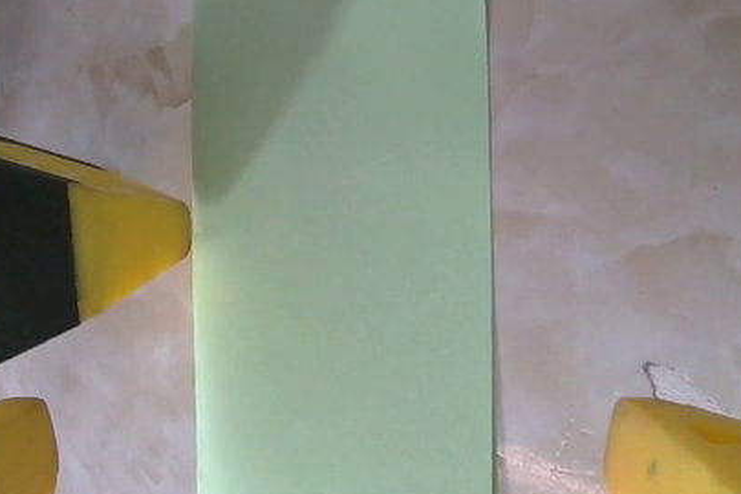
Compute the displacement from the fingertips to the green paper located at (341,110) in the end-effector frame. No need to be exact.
Right: 0 cm, up: 0 cm and forward: 11 cm.
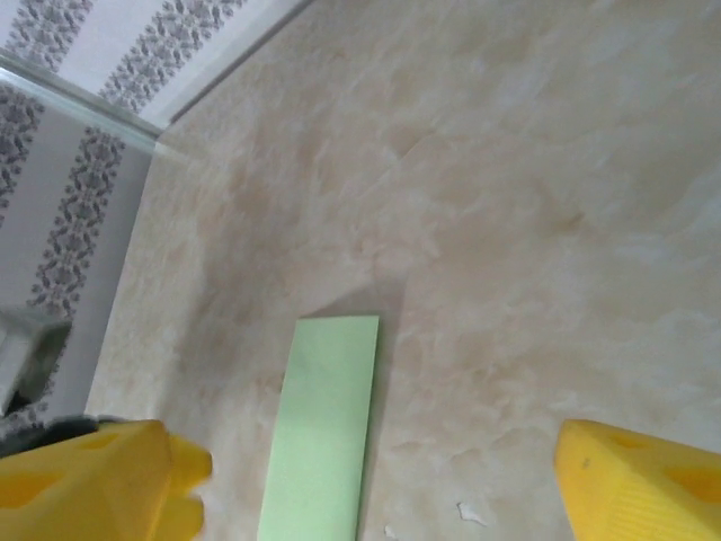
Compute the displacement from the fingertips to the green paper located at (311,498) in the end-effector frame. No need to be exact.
Left: 3 cm, down: 19 cm and forward: 13 cm.
